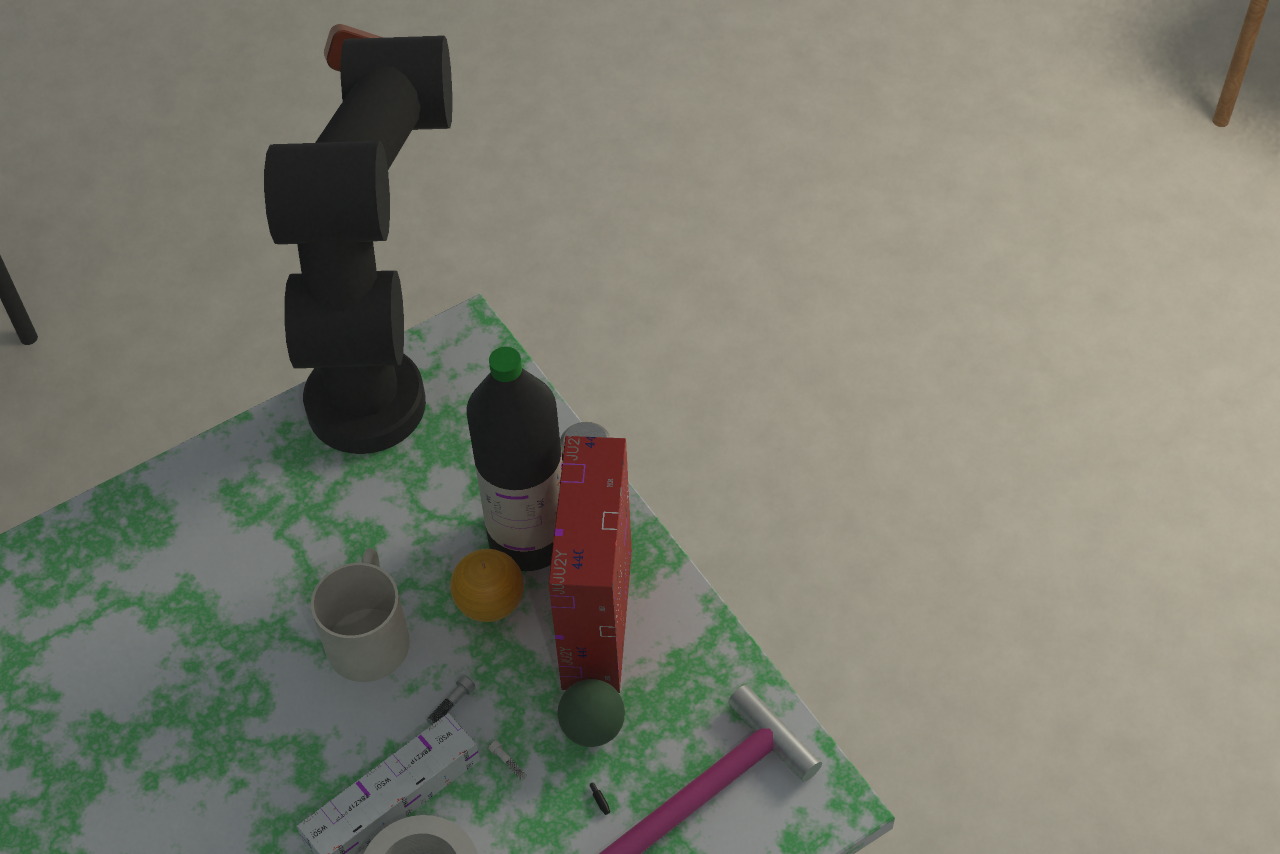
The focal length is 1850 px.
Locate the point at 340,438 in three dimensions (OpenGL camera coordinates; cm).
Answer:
(-33.0, -1.3, -203.4)

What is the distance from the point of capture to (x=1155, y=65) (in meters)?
3.294

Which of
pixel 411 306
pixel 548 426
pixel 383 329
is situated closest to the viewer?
pixel 548 426

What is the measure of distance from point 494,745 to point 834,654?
2.922 ft

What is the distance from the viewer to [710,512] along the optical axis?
9.063 feet

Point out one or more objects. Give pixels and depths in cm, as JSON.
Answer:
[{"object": "bottle", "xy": [516, 459], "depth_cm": 179.5}, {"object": "mug", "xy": [358, 612], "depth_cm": 193.4}]

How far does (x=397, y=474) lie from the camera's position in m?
2.041

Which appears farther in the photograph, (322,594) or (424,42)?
(424,42)

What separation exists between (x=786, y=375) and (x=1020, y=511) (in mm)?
425

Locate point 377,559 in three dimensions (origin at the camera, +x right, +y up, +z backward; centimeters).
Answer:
(-27.3, -13.8, -191.8)

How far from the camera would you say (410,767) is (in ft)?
5.879

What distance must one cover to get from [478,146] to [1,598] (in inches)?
58.23

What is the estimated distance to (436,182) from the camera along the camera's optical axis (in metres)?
3.169

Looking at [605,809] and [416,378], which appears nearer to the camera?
[605,809]

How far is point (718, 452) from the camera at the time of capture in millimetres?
2826

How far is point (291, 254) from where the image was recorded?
3.081m

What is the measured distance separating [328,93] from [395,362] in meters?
1.480

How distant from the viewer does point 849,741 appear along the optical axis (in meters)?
2.538
